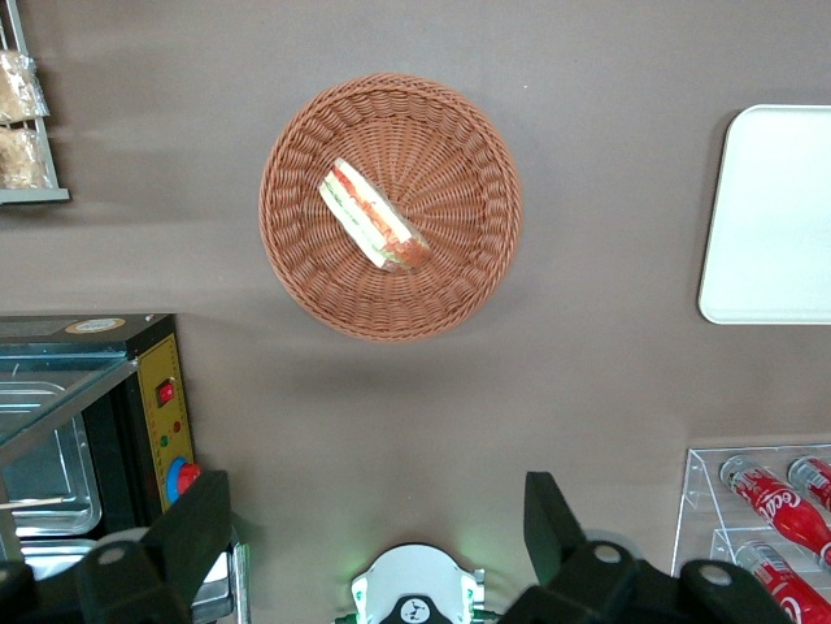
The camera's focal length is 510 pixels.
**Give me the side offset to the sandwich, measured from the fingertips. Answer in inches. Return JSON. Use signs: + is left.**
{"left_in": 1.3}

**How far does the arm still need to advance before the fingertips are even with the sandwich (inches)? Return JSON.**
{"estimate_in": 14.9}

